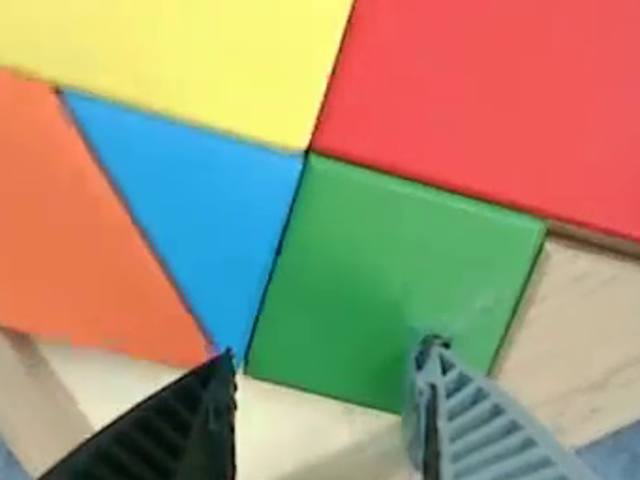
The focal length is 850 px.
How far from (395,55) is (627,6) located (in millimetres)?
31

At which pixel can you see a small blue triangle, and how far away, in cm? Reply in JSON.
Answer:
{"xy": [198, 207], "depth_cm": 11.8}

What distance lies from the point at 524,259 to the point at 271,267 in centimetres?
3.6

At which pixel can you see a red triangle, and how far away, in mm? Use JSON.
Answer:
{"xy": [526, 51], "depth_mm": 113}

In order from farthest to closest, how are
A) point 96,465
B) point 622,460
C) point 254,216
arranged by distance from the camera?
1. point 622,460
2. point 254,216
3. point 96,465

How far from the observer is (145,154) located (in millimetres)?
115

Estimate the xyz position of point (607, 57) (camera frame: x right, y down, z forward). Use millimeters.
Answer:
(38, -24, 114)

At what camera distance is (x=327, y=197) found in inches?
4.64

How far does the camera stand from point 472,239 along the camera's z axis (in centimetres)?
12.0

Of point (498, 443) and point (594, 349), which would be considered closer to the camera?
point (498, 443)

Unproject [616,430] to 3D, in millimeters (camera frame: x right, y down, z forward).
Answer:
(46, 29, 133)

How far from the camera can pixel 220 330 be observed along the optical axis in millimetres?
125

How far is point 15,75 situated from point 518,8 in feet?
0.217

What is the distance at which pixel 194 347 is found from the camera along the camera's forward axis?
12.6cm

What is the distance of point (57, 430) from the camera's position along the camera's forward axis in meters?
0.129

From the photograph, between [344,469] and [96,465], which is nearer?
[96,465]

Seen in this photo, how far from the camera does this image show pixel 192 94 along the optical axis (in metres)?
0.112

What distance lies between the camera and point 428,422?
0.110 meters

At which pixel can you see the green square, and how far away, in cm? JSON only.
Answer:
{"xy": [385, 284], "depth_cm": 12.2}

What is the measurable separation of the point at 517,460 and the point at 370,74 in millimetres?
52

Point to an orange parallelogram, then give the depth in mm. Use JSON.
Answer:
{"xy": [2, 199], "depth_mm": 117}
